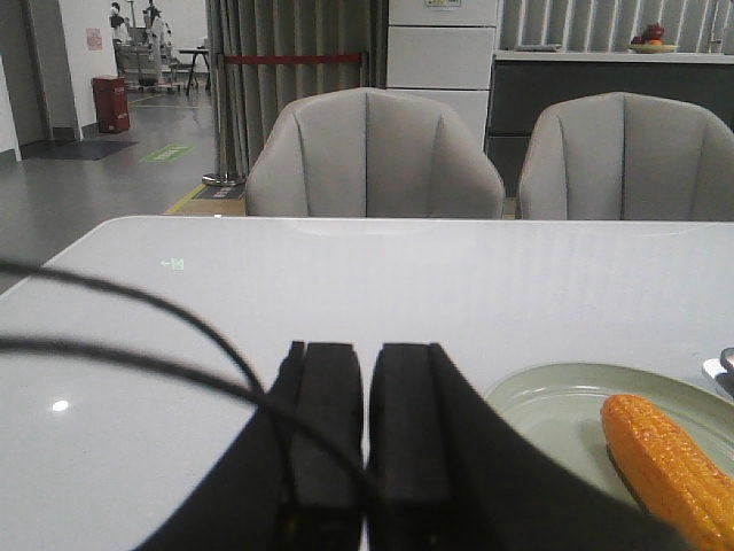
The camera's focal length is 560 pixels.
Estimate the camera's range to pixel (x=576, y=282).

Around 661mm

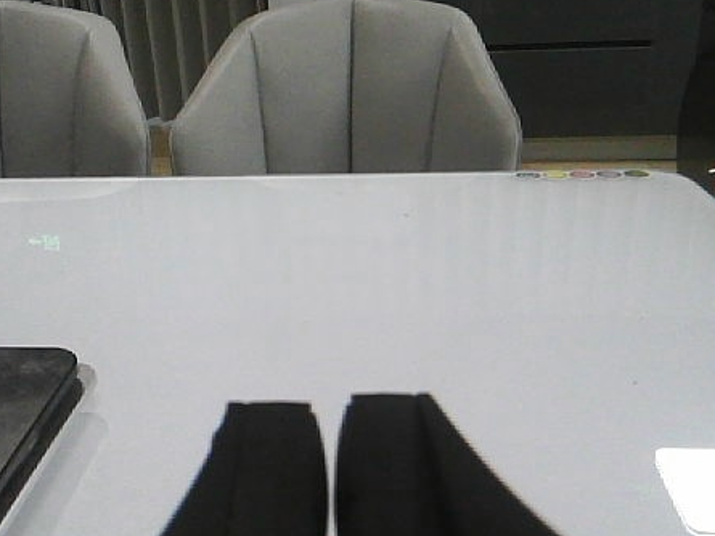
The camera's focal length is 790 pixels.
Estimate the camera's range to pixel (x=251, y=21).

Around 1148mm

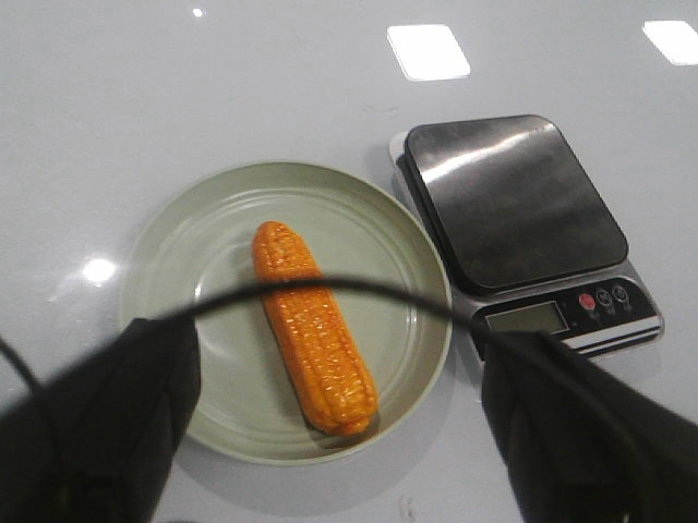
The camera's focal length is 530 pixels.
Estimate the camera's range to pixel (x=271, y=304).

Around 309mm

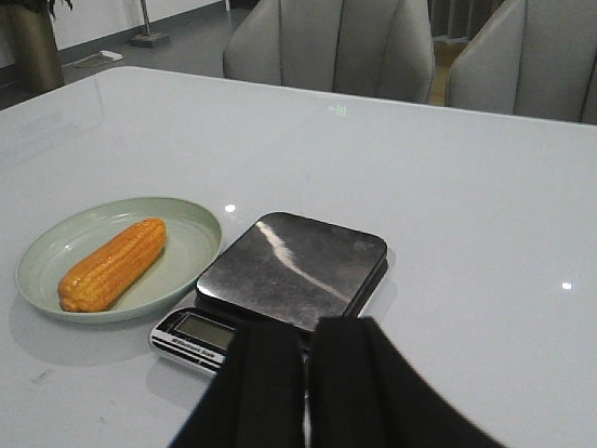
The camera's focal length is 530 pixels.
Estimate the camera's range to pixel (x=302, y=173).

Around 708mm

